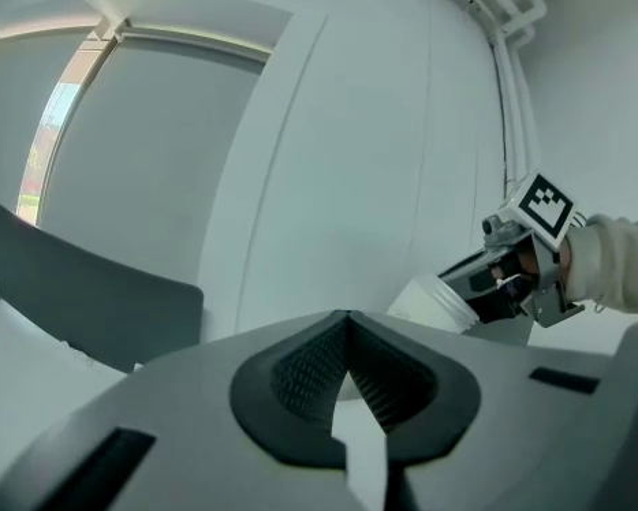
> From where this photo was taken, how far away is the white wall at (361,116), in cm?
48.7
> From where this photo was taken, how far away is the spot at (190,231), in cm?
56.6
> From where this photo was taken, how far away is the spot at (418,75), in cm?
52.4
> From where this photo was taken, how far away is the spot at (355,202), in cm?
51.3
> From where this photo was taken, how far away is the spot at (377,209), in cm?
53.2
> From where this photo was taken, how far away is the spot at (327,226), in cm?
50.0
